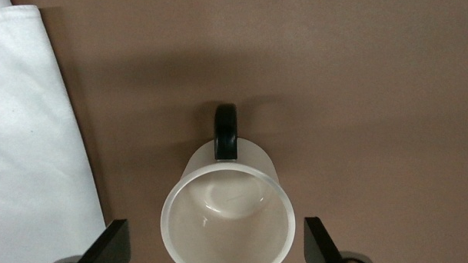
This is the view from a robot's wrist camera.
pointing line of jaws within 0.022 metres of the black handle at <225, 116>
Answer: no
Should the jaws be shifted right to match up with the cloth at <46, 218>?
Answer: no
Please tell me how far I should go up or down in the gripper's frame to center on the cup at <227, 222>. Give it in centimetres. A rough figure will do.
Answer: down by 6 centimetres
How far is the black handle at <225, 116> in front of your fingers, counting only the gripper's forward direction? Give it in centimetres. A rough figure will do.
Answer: 7 centimetres
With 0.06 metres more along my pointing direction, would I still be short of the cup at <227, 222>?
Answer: yes
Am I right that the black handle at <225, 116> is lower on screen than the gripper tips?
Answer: no
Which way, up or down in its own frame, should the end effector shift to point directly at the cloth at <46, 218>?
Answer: down
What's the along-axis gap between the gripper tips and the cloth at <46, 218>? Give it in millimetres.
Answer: 131 millimetres
